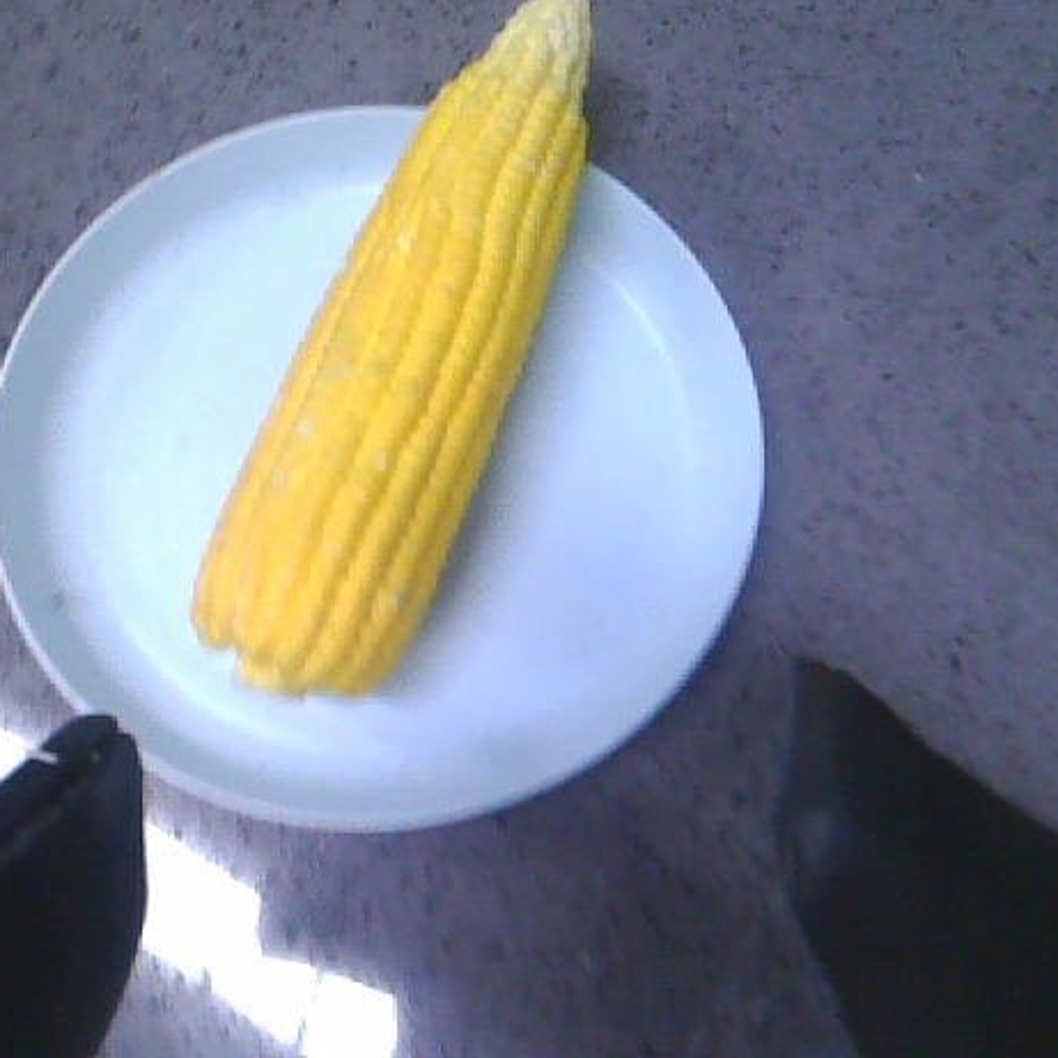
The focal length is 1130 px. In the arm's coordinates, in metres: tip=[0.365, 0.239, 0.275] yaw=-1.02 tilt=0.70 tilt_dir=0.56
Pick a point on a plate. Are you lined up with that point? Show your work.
Plate: at (588, 586)
Spot straight below the gripper: (482, 844)
Offset right in the picture: about 0.028 m
Offset up in the picture: about 0.059 m
Picture right, in the arm's axes = (cos(yaw), sin(yaw)) = (cos(-1.02), sin(-1.02)) = (0.523, -0.852)
Picture up, in the arm's axes = (-sin(yaw), cos(yaw)) = (0.852, 0.523)
Move = offset right * picture right + offset up * picture up = 0.028 * (0.523, -0.852) + 0.059 * (0.852, 0.523) = (0.065, 0.007) m
Goal = tip + move = (0.365, 0.239) + (0.065, 0.007) = (0.430, 0.246) m
Length of the move = sqrt(0.065^2 + 0.007^2) = 0.065 m
Lined up (within 0.02 m)? 0.065 >= 0.02, so no
